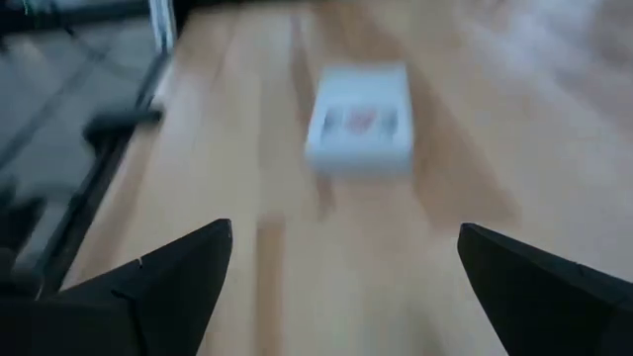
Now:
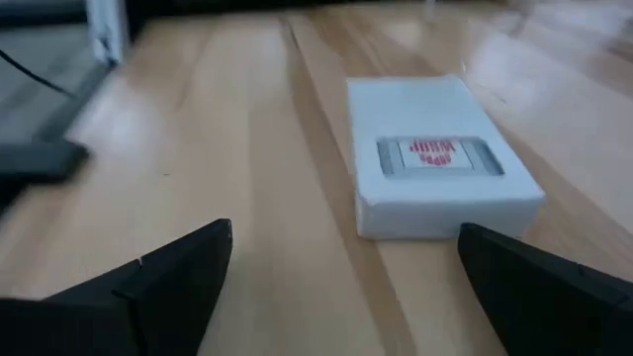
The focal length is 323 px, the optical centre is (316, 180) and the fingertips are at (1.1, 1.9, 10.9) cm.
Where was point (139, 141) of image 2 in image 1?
[190, 109]
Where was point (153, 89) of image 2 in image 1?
[196, 69]
